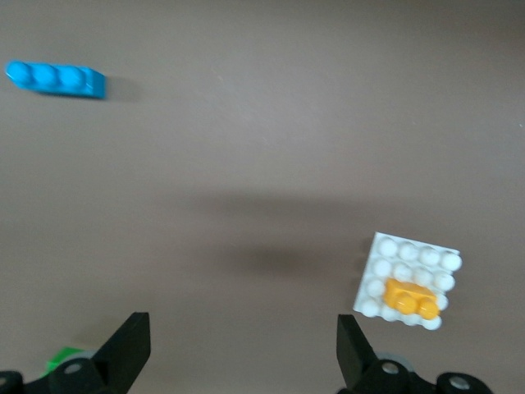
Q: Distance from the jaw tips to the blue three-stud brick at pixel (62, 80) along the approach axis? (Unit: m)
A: 0.235 metres
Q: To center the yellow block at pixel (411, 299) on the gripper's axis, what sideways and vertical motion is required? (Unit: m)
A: 0.210 metres right; 0.095 metres down
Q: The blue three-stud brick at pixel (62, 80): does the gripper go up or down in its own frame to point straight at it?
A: up
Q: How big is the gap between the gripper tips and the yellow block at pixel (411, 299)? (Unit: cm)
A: 34.7 centimetres
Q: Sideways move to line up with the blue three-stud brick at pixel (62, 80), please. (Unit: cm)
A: 23.6 centimetres left
